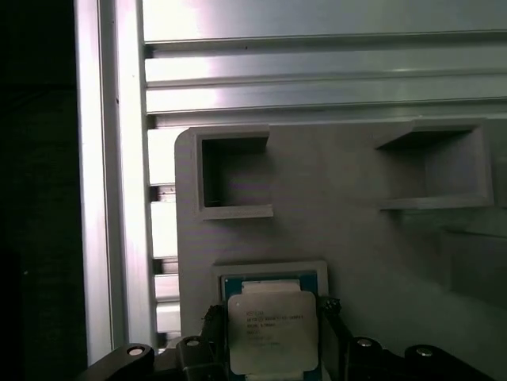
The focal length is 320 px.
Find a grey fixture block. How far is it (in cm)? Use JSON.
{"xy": [439, 156], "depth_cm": 15.7}
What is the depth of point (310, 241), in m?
0.17
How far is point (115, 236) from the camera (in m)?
0.17
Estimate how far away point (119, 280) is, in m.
0.17
